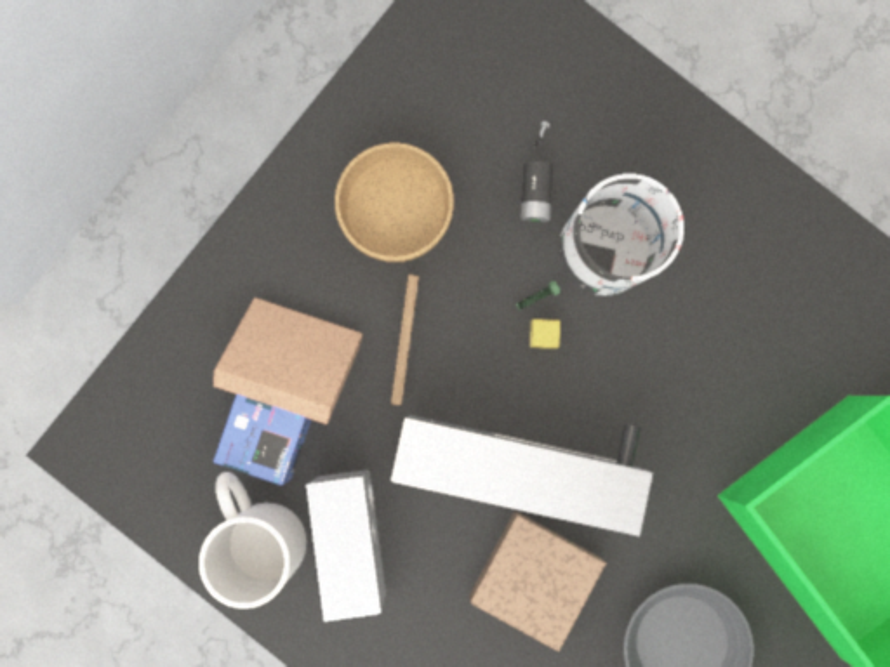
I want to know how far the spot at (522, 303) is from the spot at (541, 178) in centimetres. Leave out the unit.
11.2
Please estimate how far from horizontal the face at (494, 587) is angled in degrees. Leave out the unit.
0
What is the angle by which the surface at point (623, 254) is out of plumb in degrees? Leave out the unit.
90
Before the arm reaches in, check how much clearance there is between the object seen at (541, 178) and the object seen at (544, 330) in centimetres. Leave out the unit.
8.9
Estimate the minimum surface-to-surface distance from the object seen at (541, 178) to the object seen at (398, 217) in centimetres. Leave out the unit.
6.3
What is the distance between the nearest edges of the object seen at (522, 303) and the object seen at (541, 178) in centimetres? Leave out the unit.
5.4
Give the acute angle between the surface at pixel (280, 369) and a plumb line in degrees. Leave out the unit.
48
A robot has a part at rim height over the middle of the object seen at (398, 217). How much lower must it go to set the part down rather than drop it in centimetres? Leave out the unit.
3.4
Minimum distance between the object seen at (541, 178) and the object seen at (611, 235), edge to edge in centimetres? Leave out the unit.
1.5
